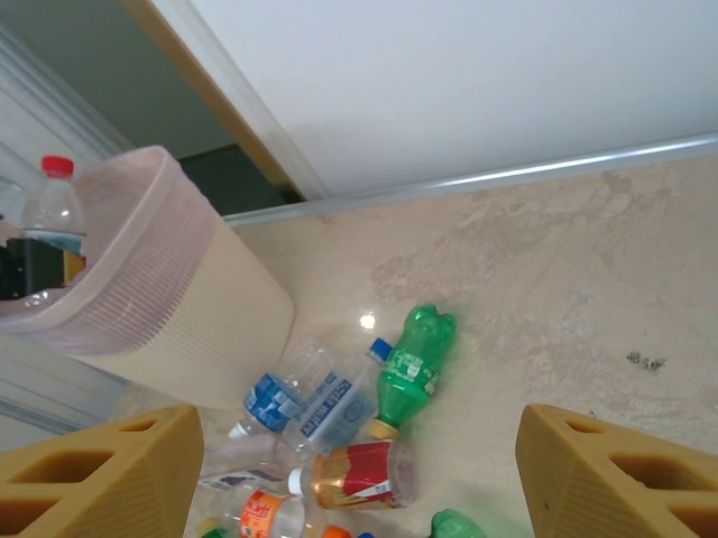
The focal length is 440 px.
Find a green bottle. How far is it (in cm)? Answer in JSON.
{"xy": [413, 364], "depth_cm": 47.5}
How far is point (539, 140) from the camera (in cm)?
67.5
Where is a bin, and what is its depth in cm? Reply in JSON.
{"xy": [168, 325], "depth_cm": 48.5}
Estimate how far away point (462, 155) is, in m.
0.74
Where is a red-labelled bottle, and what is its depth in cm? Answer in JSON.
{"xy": [357, 473], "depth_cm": 43.0}
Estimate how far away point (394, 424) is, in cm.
47.0
